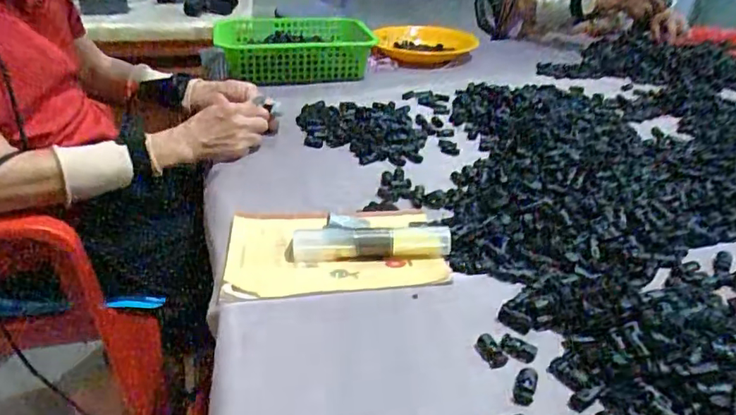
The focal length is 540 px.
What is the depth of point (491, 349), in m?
0.411
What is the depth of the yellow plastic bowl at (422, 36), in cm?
117.9
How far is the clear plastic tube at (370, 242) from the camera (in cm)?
53.1
